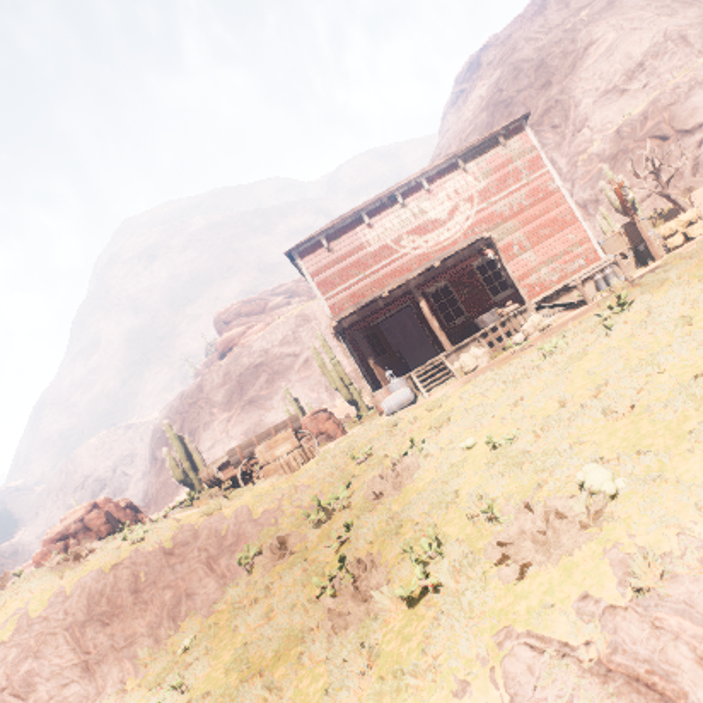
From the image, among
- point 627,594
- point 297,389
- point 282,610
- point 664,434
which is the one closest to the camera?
point 627,594

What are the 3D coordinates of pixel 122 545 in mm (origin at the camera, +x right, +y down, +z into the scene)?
(-5837, 5037, 14469)

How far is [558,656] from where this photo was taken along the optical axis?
5.02m

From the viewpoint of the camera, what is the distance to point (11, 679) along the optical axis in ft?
36.8

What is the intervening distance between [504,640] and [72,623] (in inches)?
425

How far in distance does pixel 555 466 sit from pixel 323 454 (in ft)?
28.1

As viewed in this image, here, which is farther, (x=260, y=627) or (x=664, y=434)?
(x=260, y=627)

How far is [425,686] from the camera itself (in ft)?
18.9

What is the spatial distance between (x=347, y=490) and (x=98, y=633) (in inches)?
244

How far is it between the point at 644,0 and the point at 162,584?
2140 inches

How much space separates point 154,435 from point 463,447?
203ft

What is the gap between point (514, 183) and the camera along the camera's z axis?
20.4m

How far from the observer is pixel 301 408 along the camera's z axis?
1163 inches

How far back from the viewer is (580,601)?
5.35 m

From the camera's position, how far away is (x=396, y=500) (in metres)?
10.7

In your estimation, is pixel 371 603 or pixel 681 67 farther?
pixel 681 67

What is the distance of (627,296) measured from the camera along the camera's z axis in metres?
11.4

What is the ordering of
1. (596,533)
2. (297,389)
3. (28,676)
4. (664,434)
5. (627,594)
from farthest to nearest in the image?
(297,389)
(28,676)
(664,434)
(596,533)
(627,594)

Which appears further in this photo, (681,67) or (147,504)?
(147,504)

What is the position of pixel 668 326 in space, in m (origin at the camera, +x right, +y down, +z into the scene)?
(5.67, -0.43, 9.29)

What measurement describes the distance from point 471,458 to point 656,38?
44616 millimetres

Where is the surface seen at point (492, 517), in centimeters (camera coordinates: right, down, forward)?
(207, 244, 770)

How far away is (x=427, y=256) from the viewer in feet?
67.0
